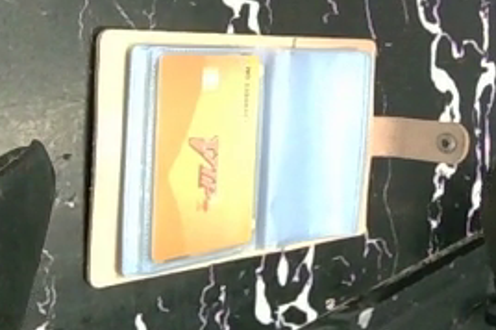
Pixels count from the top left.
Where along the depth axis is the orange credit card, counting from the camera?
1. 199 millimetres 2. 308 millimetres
2
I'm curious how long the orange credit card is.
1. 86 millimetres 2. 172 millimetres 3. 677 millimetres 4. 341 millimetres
1
